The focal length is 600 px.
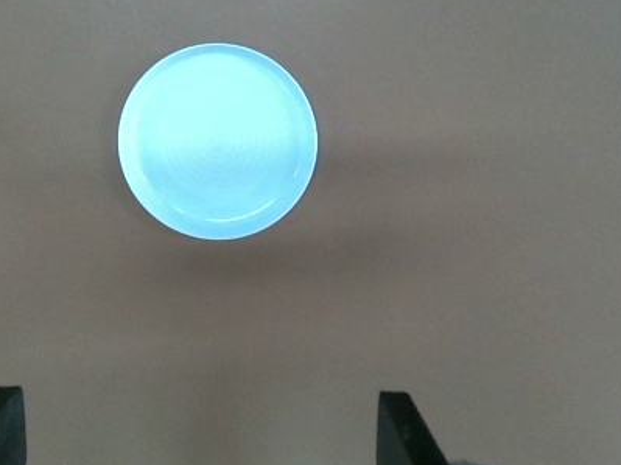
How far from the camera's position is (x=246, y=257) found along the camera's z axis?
601 mm

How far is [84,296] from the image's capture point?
59.4 cm

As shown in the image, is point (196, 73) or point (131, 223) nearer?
point (196, 73)

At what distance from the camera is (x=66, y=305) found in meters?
0.594

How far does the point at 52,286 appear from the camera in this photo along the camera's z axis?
586mm

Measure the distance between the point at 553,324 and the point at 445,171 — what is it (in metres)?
0.204

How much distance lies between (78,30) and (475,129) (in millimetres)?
384

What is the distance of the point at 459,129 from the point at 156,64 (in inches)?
11.50

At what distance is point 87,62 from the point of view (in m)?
0.528

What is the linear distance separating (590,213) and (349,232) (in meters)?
0.241

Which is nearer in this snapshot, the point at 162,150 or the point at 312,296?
the point at 162,150

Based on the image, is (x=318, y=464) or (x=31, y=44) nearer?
(x=31, y=44)

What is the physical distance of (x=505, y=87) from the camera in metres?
0.581

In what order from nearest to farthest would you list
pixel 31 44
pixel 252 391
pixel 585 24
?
pixel 31 44 → pixel 585 24 → pixel 252 391

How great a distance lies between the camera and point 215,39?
53.6cm

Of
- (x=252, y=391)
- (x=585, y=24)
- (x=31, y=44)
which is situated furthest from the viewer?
(x=252, y=391)

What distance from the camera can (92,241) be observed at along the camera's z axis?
0.578m

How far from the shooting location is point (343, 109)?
569 millimetres

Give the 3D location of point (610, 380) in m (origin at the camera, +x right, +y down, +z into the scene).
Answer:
(0.317, 0.156, 0.687)

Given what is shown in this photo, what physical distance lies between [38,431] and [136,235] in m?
0.245

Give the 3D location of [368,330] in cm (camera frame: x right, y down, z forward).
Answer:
(5.8, 10.0, 63.9)

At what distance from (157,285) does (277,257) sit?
12.4 cm

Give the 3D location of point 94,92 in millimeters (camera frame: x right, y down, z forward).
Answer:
(-201, -130, 537)
